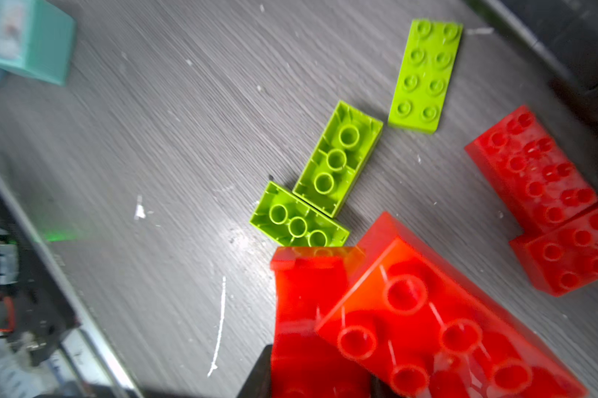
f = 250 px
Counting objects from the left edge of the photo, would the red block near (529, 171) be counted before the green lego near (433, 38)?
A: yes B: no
B
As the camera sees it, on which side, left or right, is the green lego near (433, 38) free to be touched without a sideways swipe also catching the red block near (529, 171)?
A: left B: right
A
